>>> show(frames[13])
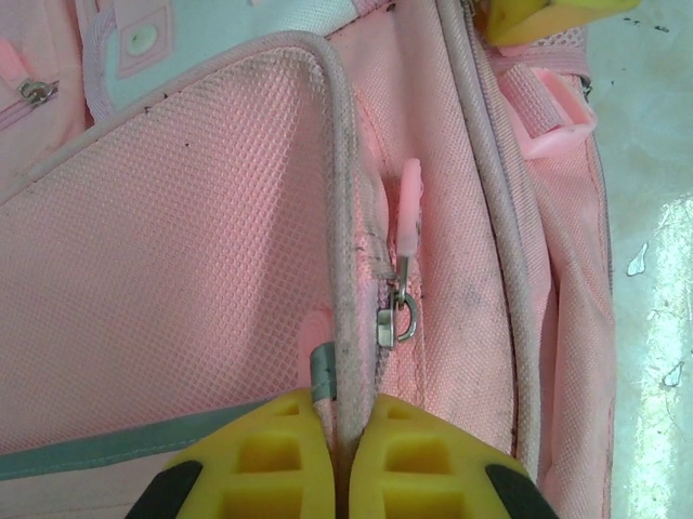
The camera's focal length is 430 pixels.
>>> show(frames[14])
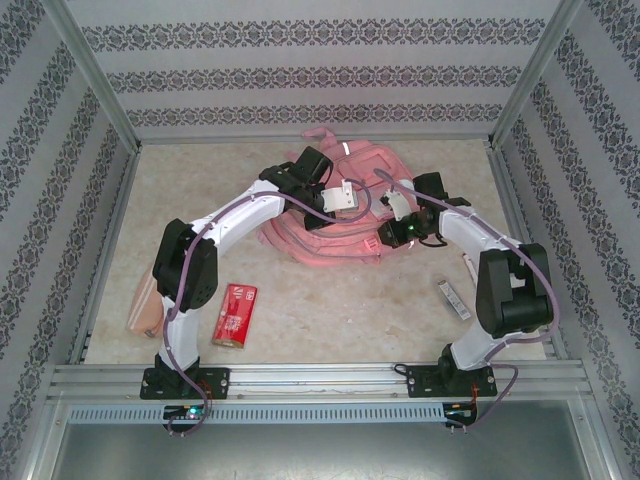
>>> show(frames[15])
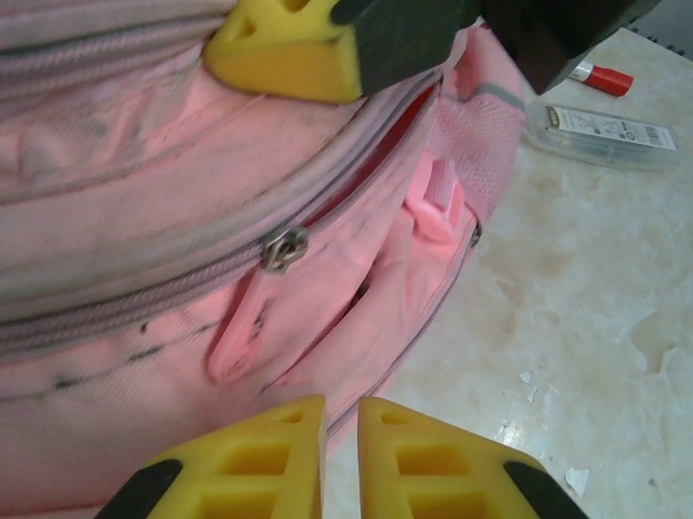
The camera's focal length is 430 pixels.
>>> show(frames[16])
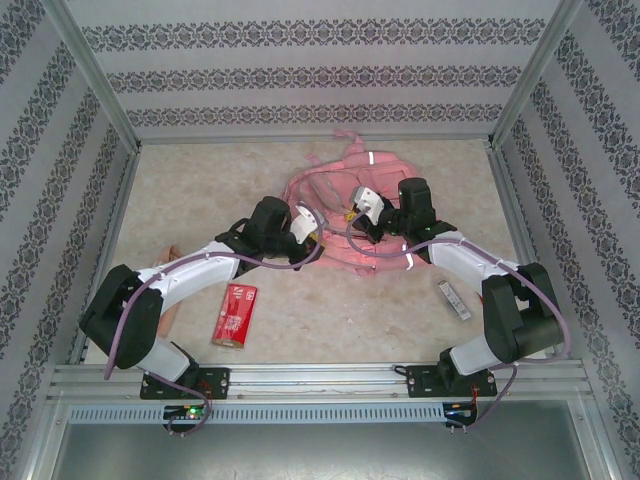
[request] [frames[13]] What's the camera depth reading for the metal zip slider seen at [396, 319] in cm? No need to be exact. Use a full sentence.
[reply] The photo places the metal zip slider seen at [396, 319] at a depth of 9 cm.
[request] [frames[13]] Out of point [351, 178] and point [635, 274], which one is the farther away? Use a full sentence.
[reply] When point [351, 178] and point [635, 274] are compared by camera distance, the farther is point [635, 274].
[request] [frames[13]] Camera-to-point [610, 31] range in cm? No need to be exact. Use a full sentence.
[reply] The camera's distance to point [610, 31] comes out to 21 cm.
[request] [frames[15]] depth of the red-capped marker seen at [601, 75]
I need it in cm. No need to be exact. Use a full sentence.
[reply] The depth of the red-capped marker seen at [601, 75] is 38 cm.
